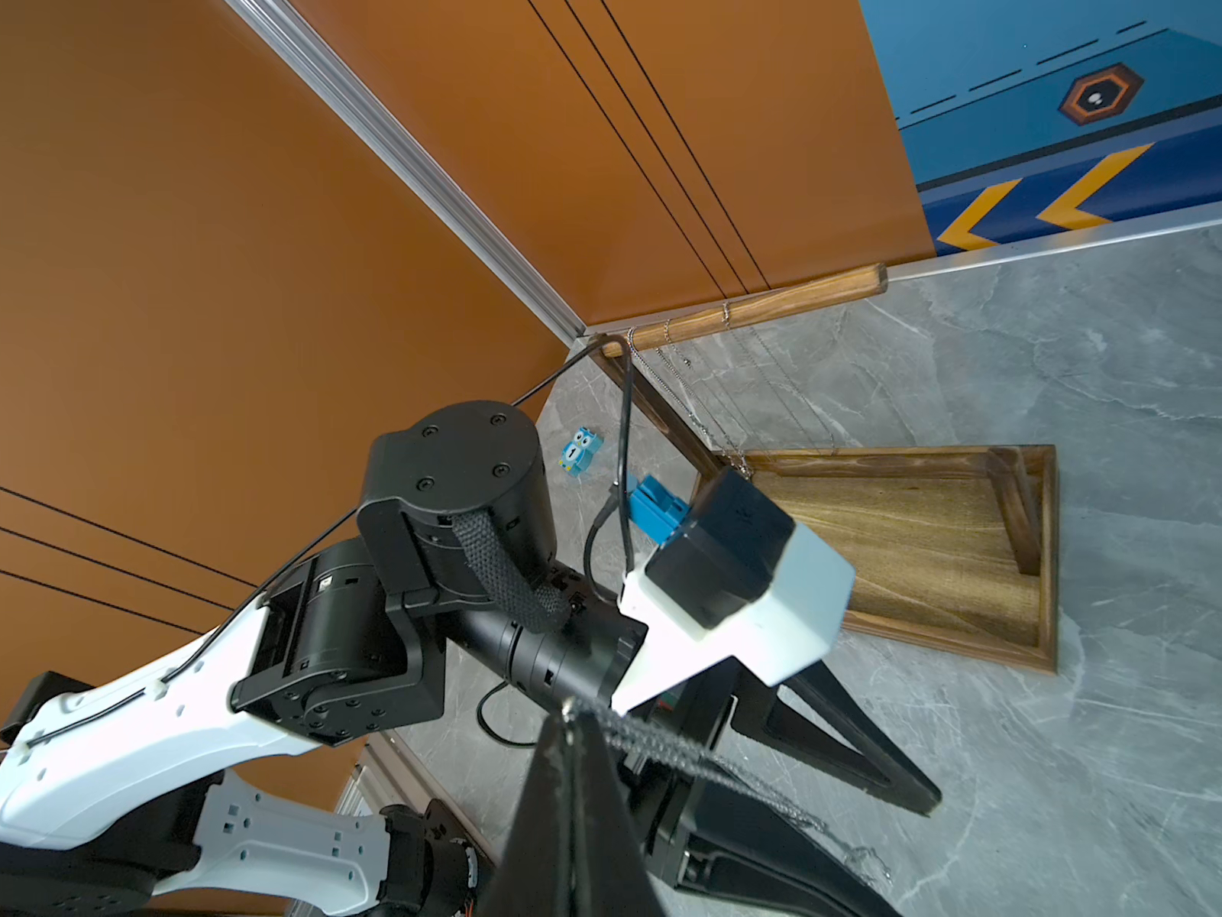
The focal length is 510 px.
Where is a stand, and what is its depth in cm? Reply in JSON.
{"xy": [1044, 555], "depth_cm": 35.4}
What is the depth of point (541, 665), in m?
0.222
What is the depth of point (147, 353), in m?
0.635
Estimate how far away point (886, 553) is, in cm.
45.3
